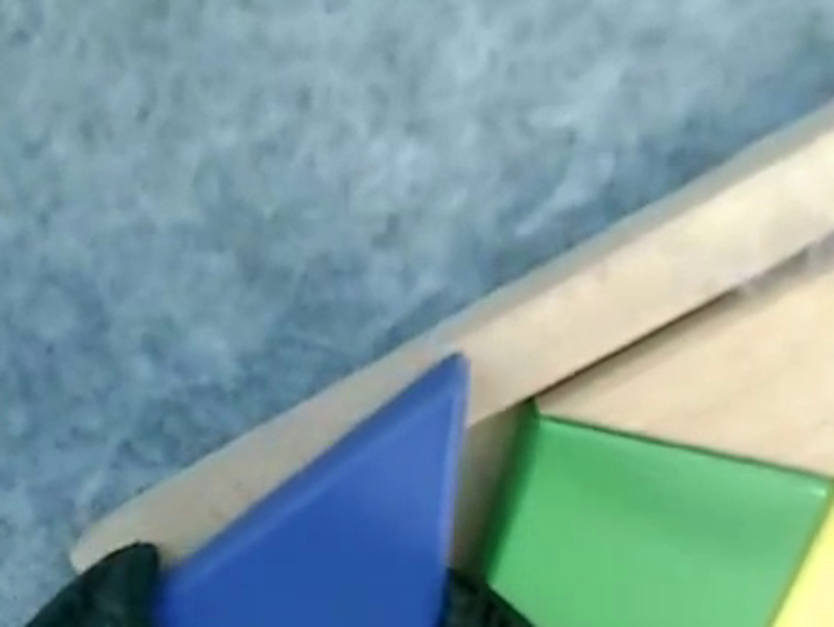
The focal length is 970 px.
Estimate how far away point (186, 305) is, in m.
0.114
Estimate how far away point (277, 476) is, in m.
0.113
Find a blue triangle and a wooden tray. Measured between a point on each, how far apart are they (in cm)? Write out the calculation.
Blue triangle: at (329, 606), depth: about 11.0 cm
Wooden tray: at (685, 249), depth: about 10.3 cm
Gap across the image: about 5.4 cm
Depth gap = 11.0 - 10.3 = 0.7 cm
Total distance = sqrt(gap across the image^2 + depth gap^2) = sqrt(5.4^2 + 0.7^2) = 5.4 cm
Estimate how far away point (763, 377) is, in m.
0.108
